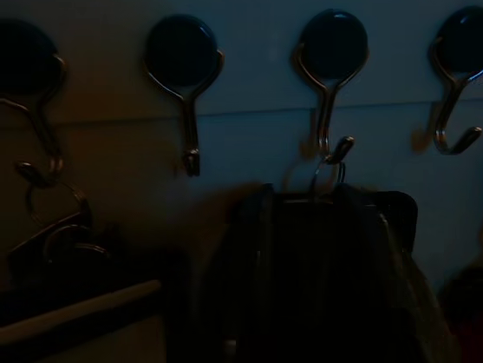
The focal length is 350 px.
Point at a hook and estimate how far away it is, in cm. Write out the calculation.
Location: (466, 46)
Edge pixels: (439, 152), (477, 7)
Size in the image = sqrt((477 - 439)^2 + (152 - 7)^2) = 150 px
Actual size: about 4.7 cm
Depth = focal length * actual size / size in the image = 350 * 4.7 / 150 = 11.0 cm
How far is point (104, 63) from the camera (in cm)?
9.6
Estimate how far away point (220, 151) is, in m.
0.116
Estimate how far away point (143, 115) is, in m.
0.105
